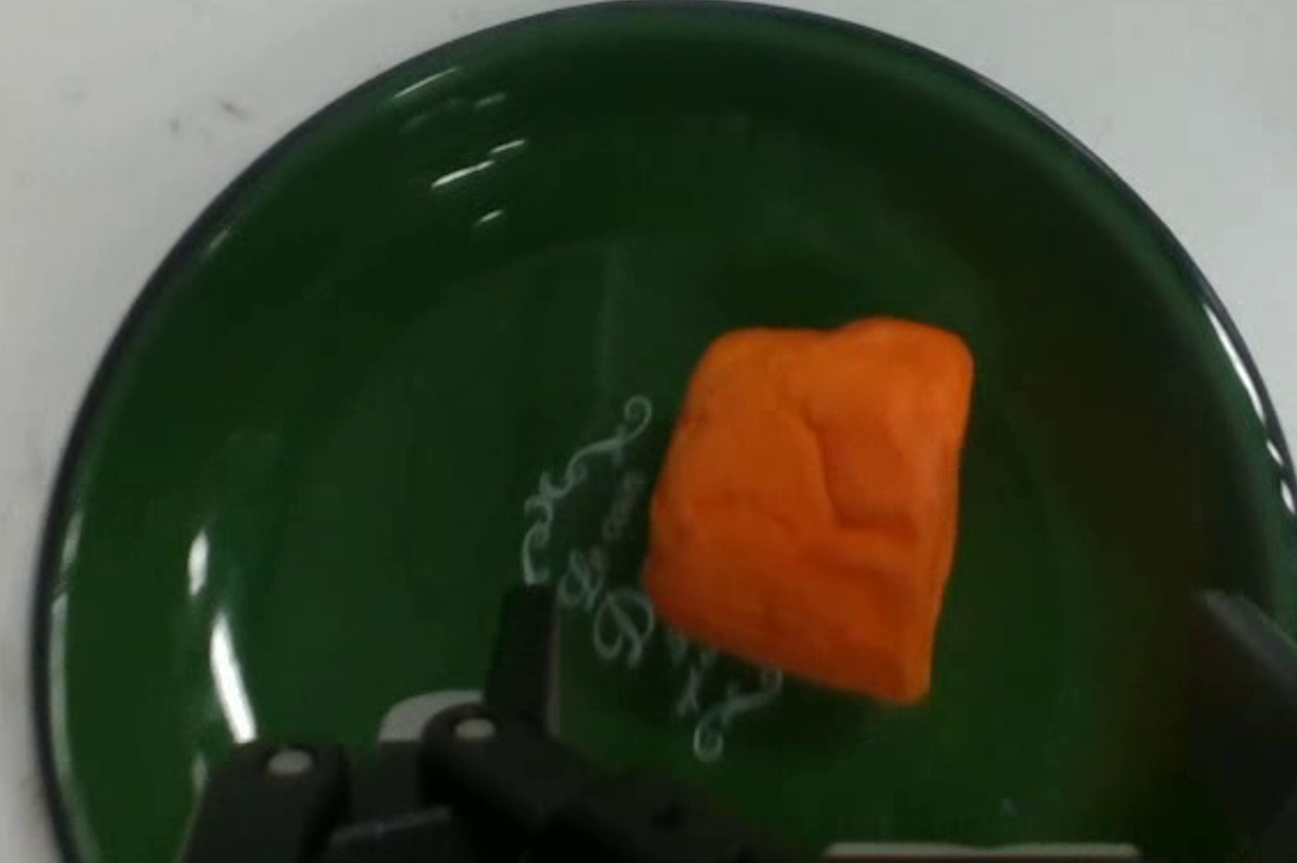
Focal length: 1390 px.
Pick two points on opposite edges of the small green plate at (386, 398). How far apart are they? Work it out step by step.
Real size ≈ 21.5 cm
Edge pixels: (59, 483), (1270, 414)
Apparent size = √((1270 − 59)² + (483 − 414)²) = 1213 px
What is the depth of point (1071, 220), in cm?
25.7
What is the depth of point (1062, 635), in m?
0.26
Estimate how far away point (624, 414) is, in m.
0.28
